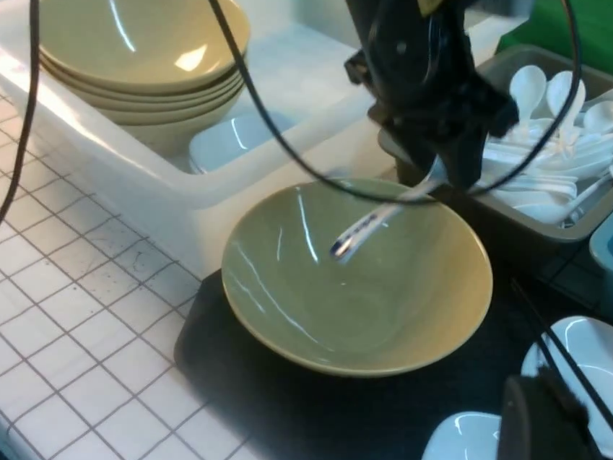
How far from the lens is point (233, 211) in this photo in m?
0.565

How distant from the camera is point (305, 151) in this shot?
0.580m

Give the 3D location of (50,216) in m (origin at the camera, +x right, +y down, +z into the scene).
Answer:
(-0.265, -0.014, 0.705)

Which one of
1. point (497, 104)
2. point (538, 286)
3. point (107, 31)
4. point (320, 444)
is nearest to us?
point (497, 104)

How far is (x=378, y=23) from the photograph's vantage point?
37.7cm

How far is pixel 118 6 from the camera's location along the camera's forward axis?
0.772 meters

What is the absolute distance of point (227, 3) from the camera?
76.3 cm

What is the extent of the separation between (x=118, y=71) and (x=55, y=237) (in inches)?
8.03

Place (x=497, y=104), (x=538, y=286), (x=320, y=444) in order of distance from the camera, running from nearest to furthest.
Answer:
(x=497, y=104) → (x=320, y=444) → (x=538, y=286)

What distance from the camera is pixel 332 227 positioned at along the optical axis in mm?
610

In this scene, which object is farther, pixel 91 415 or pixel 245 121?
pixel 245 121

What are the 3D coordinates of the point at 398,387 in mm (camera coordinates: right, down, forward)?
(77, 132, 543)

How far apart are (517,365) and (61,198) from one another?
19.65 inches

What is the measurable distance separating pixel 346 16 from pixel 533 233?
1.664 ft

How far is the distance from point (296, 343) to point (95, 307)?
198 mm

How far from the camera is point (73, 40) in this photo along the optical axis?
729 millimetres

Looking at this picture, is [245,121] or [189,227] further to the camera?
[245,121]

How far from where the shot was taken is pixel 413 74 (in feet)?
1.320

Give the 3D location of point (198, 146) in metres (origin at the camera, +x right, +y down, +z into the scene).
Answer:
(-0.110, -0.086, 0.683)

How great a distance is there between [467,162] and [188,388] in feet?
0.958

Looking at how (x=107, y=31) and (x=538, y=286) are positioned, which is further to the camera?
(x=107, y=31)

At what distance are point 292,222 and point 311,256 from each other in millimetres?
38

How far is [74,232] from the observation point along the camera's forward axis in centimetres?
68.6
